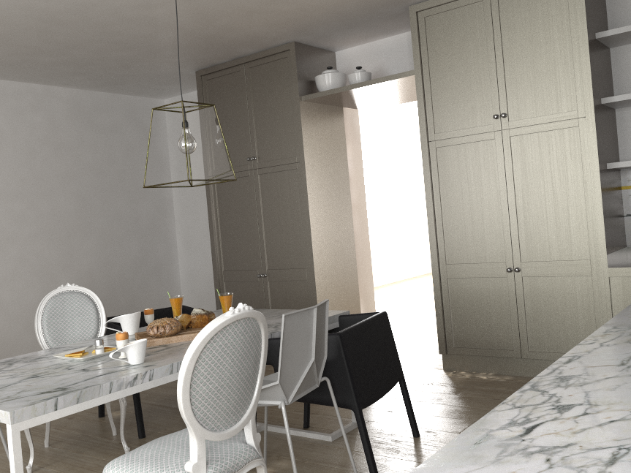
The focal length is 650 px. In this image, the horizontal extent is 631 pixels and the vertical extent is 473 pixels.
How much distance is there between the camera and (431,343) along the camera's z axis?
516 centimetres

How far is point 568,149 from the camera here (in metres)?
3.71

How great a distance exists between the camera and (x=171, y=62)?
5.01m

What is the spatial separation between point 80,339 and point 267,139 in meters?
2.25

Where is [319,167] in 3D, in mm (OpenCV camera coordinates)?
(32, -527, 4910)

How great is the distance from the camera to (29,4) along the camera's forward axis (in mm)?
3497

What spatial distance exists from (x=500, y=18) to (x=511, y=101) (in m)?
0.50

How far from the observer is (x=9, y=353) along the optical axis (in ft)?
16.4

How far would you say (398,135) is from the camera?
10263mm

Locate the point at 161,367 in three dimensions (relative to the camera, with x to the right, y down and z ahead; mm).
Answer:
(-546, 462, 2286)

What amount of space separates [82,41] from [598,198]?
3.36 meters

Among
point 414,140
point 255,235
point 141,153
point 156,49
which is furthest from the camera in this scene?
point 414,140

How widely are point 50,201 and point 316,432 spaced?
10.9 ft

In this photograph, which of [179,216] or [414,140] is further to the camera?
[414,140]

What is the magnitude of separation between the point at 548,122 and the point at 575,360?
2702 millimetres

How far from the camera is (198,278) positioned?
628cm

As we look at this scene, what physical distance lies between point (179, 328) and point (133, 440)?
933mm

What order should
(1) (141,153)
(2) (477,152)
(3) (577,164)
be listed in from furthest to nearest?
(1) (141,153)
(2) (477,152)
(3) (577,164)

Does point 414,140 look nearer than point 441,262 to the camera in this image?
No

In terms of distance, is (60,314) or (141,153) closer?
(60,314)

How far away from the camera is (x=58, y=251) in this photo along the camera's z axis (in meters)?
5.37

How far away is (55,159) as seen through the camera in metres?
5.39

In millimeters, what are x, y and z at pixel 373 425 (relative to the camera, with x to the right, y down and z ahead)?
(288, 945, 3281)
